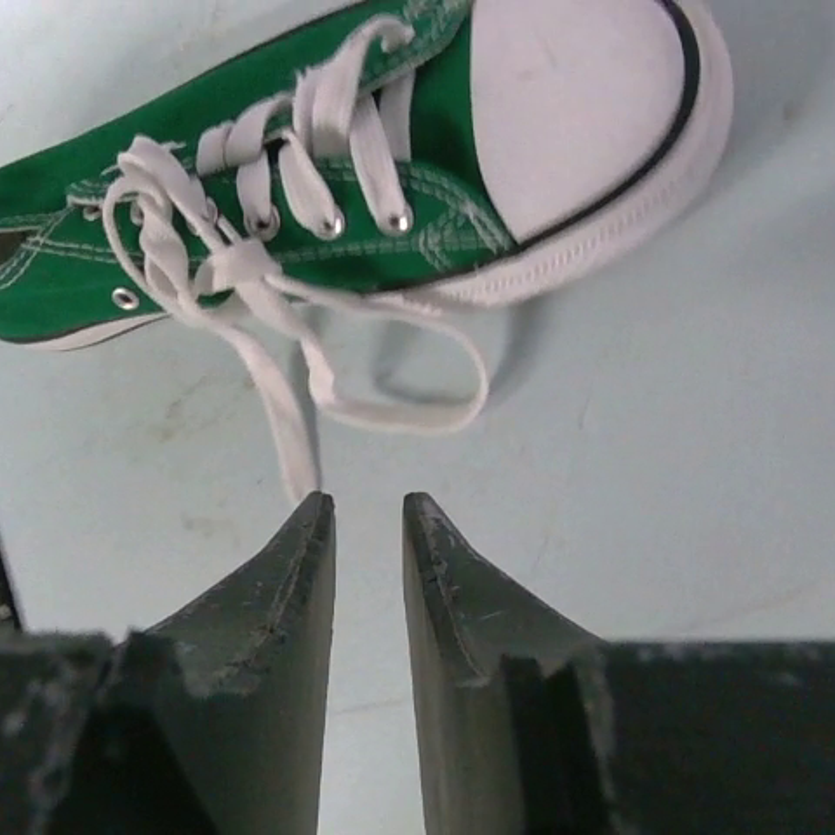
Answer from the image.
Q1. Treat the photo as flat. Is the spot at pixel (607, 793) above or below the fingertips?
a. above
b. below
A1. b.

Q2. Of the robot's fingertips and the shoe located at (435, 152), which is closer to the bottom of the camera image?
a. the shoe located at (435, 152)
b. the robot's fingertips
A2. b.

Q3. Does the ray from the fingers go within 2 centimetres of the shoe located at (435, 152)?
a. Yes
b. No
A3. b.

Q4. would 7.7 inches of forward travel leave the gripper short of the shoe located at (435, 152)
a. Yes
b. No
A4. b.

